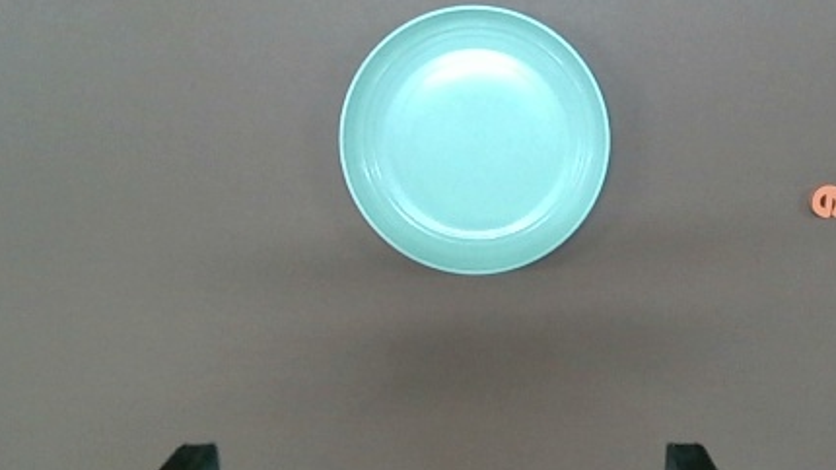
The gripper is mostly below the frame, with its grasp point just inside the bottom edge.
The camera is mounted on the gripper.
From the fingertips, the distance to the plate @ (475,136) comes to 42.0cm.
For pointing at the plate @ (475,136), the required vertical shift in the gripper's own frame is up.
